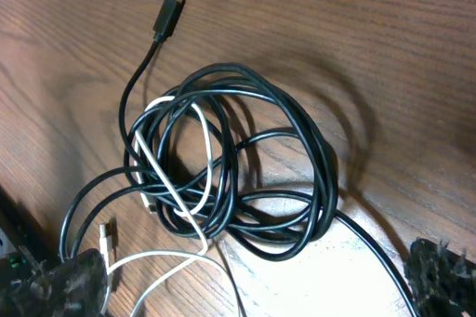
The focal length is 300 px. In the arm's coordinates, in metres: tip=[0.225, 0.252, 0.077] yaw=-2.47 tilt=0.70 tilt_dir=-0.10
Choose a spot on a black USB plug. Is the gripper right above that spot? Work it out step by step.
Black USB plug: pixel (163, 24)
Spot straight below the gripper: (311, 242)
Offset right in the picture ~ -0.117 m
Offset up in the picture ~ 0.143 m
Picture right, in the arm's axes = (cos(yaw), sin(yaw)) = (cos(-2.47), sin(-2.47)) = (-0.783, -0.622)
Picture up, in the arm's axes = (-sin(yaw), cos(yaw)) = (0.622, -0.783)
Move = offset right * picture right + offset up * picture up = -0.117 * (-0.783, -0.622) + 0.143 * (0.622, -0.783) = (0.181, -0.039) m
Goal = tip + move = (0.225, 0.252) + (0.181, -0.039) = (0.406, 0.213) m
Length of the move = sqrt(0.181**2 + (-0.039)**2) = 0.185 m
Lined up (within 0.02 m)? 0.185 >= 0.02, so no
